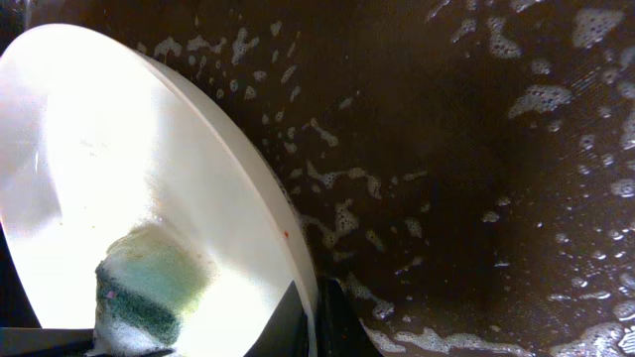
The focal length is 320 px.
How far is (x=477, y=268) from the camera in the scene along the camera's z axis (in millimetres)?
72

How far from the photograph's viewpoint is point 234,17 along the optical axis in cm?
8.9

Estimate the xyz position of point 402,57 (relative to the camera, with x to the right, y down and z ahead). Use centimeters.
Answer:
(1.9, -2.6, 7.0)

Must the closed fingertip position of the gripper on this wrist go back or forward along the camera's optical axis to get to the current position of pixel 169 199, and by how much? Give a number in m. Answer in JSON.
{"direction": "forward", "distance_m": 0.019}

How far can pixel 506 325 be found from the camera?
0.236 feet

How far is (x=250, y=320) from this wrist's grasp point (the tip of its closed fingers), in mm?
29

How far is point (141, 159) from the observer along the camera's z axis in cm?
11.5

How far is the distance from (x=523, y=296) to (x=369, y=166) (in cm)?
4.4

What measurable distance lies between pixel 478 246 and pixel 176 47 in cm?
10.4

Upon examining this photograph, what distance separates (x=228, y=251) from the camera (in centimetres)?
10.6

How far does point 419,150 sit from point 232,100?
0.185ft

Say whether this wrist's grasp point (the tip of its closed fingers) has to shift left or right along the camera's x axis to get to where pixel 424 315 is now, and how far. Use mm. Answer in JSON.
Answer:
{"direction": "right", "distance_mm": 28}

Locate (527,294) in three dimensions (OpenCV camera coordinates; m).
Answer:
(0.045, 0.025, 0.068)

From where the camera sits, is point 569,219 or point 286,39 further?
point 286,39

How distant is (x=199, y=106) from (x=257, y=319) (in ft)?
0.234

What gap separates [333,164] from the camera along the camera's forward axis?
8.4cm

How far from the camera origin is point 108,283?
115 millimetres

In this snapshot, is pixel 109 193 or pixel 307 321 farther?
pixel 109 193

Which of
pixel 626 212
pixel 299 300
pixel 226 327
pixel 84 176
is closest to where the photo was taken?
pixel 626 212

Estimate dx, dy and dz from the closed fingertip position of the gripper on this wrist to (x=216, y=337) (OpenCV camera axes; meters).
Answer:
(-0.036, 0.024, 0.023)

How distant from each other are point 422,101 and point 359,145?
0.058ft

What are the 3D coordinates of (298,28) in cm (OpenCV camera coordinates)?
(-0.4, -3.7, 8.0)

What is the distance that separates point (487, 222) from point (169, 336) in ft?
0.375

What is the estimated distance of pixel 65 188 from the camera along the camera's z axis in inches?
5.81

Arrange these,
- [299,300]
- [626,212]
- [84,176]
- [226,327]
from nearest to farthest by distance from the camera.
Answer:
[626,212] → [299,300] → [226,327] → [84,176]

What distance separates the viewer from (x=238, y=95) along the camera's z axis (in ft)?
0.311
